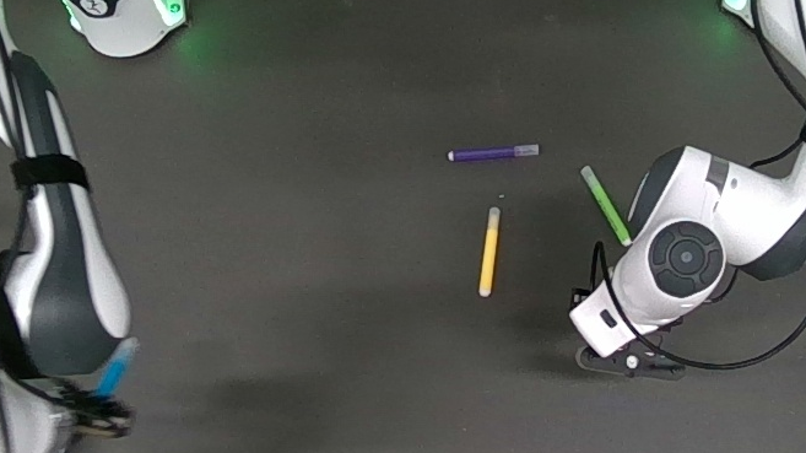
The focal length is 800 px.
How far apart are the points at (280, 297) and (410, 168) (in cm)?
26.8
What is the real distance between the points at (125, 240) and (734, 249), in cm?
83.0
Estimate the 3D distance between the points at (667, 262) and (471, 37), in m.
0.646
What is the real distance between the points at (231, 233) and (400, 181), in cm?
25.6
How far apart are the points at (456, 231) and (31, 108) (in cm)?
63.4
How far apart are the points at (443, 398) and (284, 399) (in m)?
0.213
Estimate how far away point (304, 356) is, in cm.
108.8
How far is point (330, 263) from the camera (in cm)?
113.0
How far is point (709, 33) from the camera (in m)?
1.238
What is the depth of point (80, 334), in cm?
58.9
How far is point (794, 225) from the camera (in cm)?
76.1
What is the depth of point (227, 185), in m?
1.185
